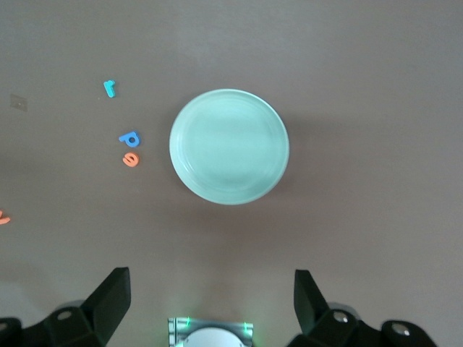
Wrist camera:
1. Please estimate how far the blue plate @ [230, 142] lies ahead of the gripper tips along its pointing axis.
Roughly 333 millimetres ahead of the tips.
2. In the wrist camera, up or down from the end effector centerline, how far is the blue plate @ [230, 142]?
Approximately 77 millimetres up.
3. Left/right offset of the blue plate @ [230, 142] with respect to the end effector?
Approximately 9 millimetres to the right.
